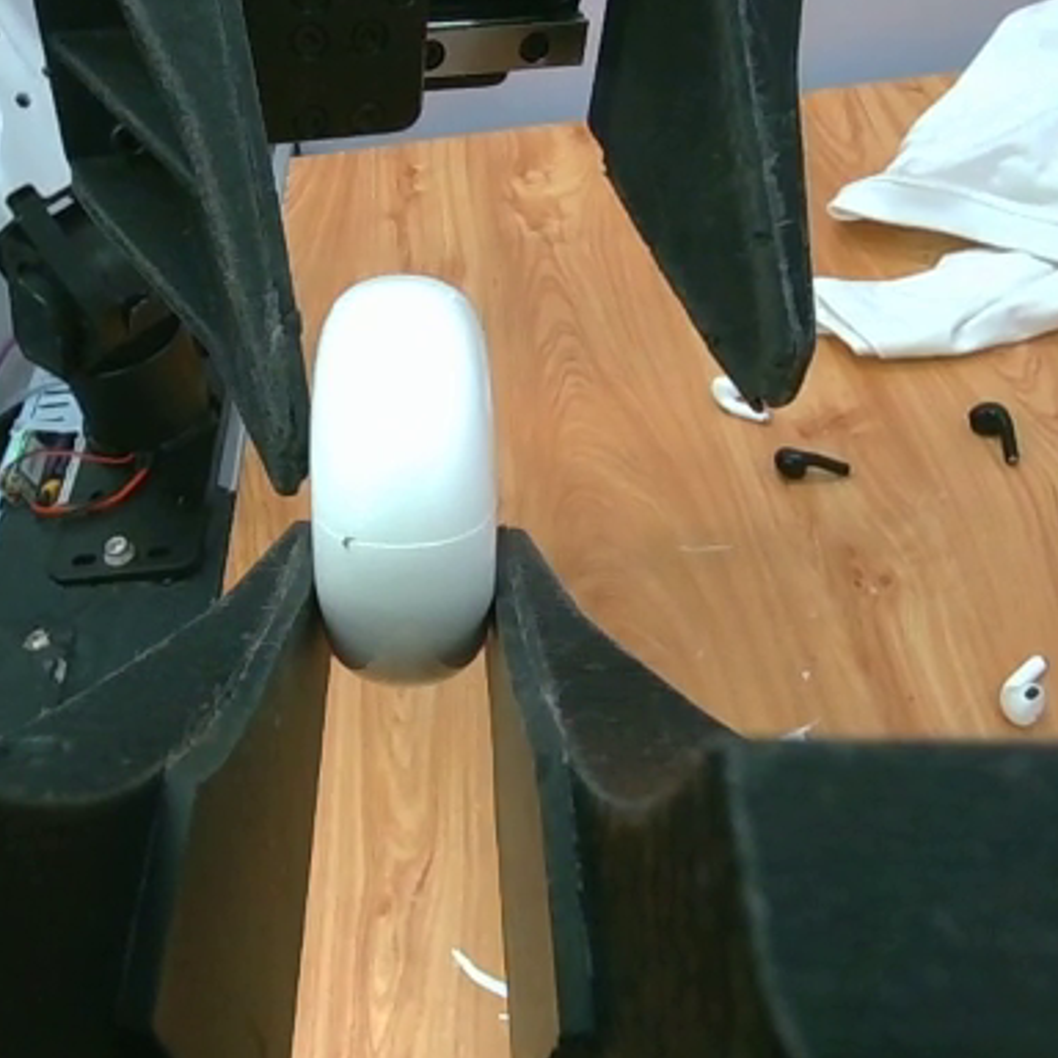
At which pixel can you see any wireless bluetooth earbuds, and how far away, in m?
column 811, row 464, 0.48 m

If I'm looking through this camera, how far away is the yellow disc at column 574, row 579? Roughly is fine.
Yellow disc not visible

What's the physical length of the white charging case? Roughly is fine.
0.05 m

